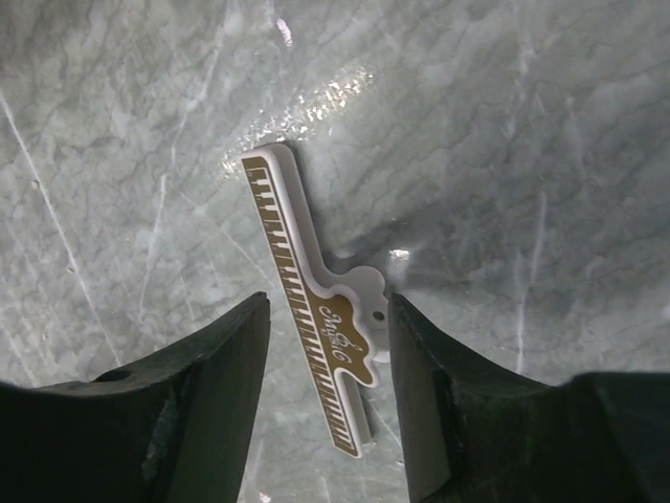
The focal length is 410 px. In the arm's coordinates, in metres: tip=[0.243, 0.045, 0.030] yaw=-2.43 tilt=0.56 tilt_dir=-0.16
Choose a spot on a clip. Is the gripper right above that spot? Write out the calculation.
Clip: at (312, 314)
Going straight down, the gripper lands at: (334, 291)
Gap right in the picture ≈ -0.011 m
Gap up in the picture ≈ -0.016 m
Picture right, in the arm's axes = (cos(yaw), sin(yaw)) = (cos(-2.43), sin(-2.43)) = (-0.757, -0.653)
Picture up, in the arm's axes = (-sin(yaw), cos(yaw)) = (0.653, -0.757)
Move = gap right · picture right + gap up · picture up = -0.011 · (-0.757, -0.653) + (-0.016) · (0.653, -0.757) = (-0.002, 0.019) m
Target = tip + move = (0.243, 0.045) + (-0.002, 0.019) = (0.241, 0.064) m
Distance to move = √((-0.002)² + 0.019²) = 0.019 m
Lined up (within 0.02 m)? 0.019 < 0.02, so yes
